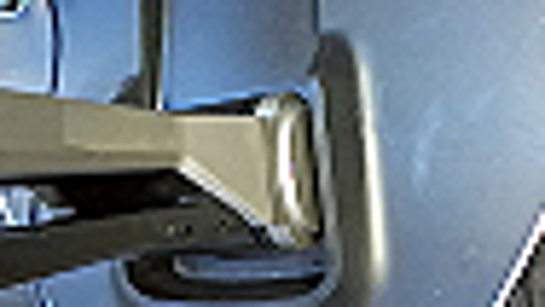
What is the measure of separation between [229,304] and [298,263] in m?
0.076

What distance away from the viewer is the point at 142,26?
1.717 feet

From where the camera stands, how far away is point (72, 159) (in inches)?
8.83

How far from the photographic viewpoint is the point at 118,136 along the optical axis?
0.824 feet

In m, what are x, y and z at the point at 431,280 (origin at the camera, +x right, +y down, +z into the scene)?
(0.127, 0.101, 0.393)

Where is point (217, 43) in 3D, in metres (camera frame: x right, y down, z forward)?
(-0.053, -0.108, 0.501)

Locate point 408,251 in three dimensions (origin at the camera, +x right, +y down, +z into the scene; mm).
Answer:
(110, 79, 400)

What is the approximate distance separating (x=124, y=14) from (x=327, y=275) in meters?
0.335

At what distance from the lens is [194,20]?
1.682 feet

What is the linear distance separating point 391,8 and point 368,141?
4.39 inches

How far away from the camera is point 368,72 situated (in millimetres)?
417

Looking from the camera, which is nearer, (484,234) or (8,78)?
(484,234)

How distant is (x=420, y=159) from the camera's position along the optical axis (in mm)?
396

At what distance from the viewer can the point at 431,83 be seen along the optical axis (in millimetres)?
396

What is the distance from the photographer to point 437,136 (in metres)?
0.391

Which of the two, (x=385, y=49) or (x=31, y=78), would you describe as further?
(x=31, y=78)

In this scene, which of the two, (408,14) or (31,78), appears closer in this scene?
(408,14)

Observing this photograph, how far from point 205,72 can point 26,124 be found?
30.8cm

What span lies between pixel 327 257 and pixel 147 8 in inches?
12.26

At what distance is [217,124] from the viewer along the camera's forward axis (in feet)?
1.060

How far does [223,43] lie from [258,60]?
0.044 m
